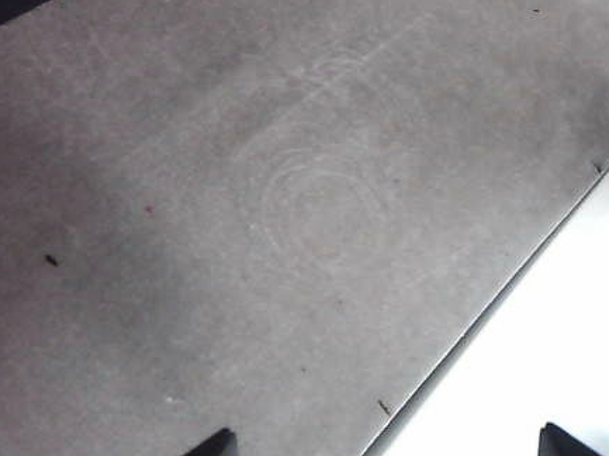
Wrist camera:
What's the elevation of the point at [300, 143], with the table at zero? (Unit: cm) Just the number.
0.0
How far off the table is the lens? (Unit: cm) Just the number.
28.0
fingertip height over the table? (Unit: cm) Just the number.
17.0
